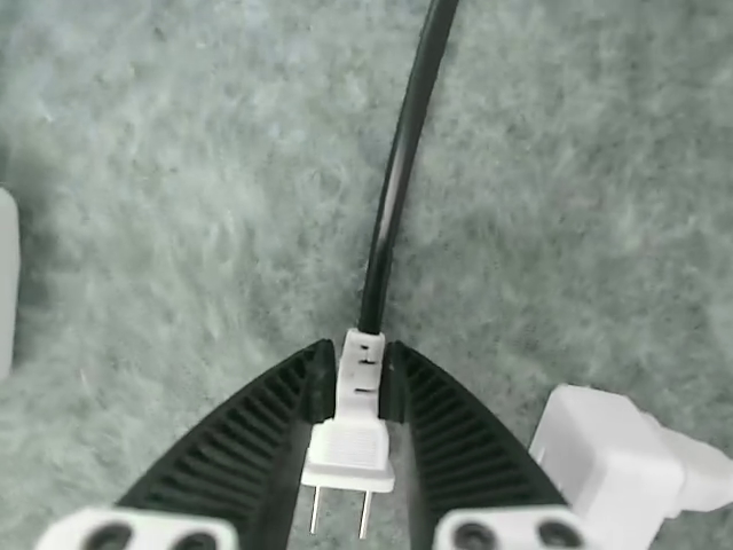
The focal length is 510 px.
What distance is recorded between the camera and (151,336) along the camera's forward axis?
0.423 ft

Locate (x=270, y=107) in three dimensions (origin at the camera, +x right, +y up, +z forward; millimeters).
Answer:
(-24, 38, 115)

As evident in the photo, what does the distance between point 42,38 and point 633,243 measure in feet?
0.46

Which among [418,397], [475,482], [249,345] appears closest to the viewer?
[475,482]

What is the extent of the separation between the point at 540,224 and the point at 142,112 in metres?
0.09

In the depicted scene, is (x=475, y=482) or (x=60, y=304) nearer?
(x=475, y=482)

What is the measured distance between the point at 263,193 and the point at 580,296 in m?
0.08

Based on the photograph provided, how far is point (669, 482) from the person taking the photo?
0.11 meters

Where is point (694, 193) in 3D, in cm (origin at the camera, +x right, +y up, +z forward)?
(7.5, 1.9, 12.2)

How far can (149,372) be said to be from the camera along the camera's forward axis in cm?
13.2

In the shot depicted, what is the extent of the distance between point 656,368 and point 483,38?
0.09m

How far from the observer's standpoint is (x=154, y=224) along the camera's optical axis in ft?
0.40

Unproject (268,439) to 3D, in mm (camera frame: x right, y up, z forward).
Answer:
(-20, -30, 94)

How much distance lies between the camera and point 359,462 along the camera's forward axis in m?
0.12

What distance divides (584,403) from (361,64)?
9.4cm

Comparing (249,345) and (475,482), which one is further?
(249,345)

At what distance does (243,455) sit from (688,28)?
0.418ft

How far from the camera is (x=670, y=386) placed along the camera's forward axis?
136 mm

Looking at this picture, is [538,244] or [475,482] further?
[538,244]

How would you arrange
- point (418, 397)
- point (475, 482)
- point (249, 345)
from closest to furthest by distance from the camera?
point (475, 482) → point (418, 397) → point (249, 345)

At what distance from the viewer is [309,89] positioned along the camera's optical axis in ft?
0.38

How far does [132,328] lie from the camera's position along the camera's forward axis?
12.8 cm

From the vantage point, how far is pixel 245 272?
12.5cm
